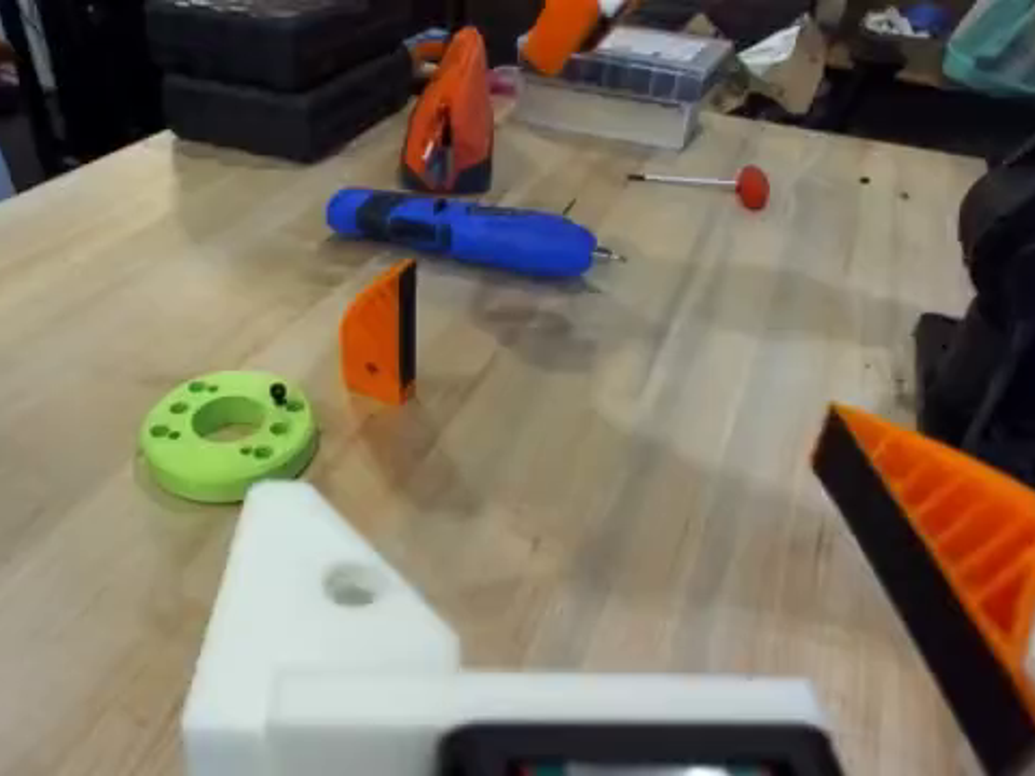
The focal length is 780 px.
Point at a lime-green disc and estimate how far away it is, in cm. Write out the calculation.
Position in the image: (208, 462)
Opposite edges: (150, 469), (308, 400)
Apparent span = √((308 − 150)² + (469 − 400)²) = 172 px
Real span ≈ 8.7 cm
Distance = focal length × real span / apparent span = 780 × 8.7 / 172 = 39.5 cm
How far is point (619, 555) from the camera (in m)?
0.37
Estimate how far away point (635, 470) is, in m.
0.42
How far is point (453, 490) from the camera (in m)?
0.40
